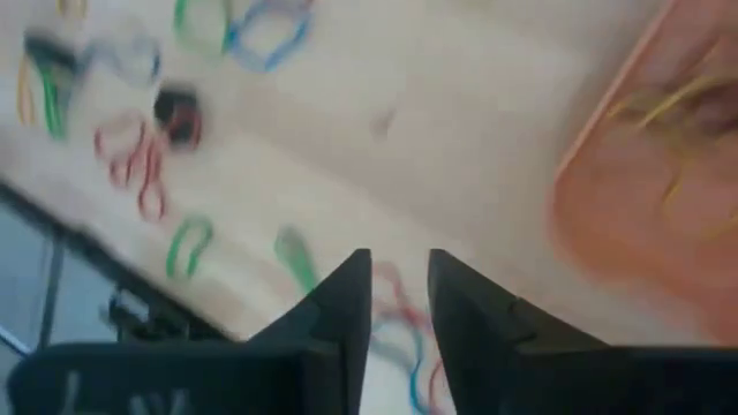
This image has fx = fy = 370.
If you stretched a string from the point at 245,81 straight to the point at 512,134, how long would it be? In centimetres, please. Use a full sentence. The distance separating the point at 245,81 and the point at 512,134 is roughly 20.9 cm.
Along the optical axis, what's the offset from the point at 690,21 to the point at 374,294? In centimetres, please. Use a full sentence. Relative to the point at 690,21, the point at 374,294 is further back by 9.8 cm.
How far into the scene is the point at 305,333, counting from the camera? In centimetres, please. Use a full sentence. The depth of the point at 305,333 is 6.0 cm.
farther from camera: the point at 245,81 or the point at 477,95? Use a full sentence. Ranking the point at 245,81 and the point at 477,95 by depth, the farther comes out as the point at 245,81.
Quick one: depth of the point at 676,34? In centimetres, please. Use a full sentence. The distance from the camera to the point at 676,34 comes out to 20.2 cm.
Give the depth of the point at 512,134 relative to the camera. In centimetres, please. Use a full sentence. By my estimate, the point at 512,134 is 24.1 cm from the camera.
